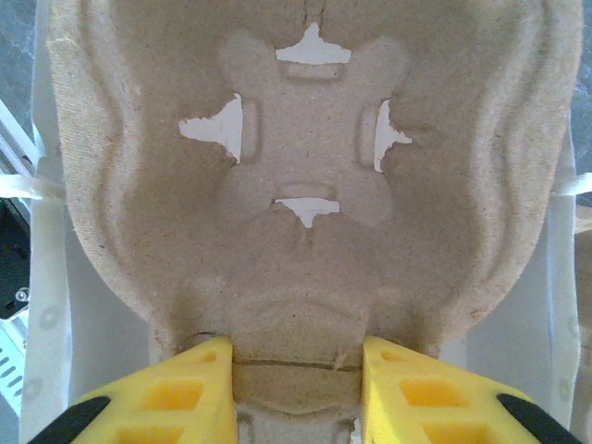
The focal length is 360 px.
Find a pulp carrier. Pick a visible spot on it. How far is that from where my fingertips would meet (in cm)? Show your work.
Where the fingertips would meet: pixel (301, 354), depth ≈ 9.3 cm
Pulp carrier: pixel (305, 260), depth ≈ 9.9 cm
Ahead = object depth - fingertip depth = 9.9 - 9.3 = 0.6 cm
Right of the fingertips ≈ 0.1 cm
Down from the fingertips ≈ -2.4 cm
Distance = sqrt(ahead^2 + right^2 + down^2) = sqrt(0.6^2 + 0.1^2 + (-2.4)^2) = 2.5 cm
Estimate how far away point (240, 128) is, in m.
0.12
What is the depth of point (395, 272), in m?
0.10
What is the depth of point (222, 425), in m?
0.06
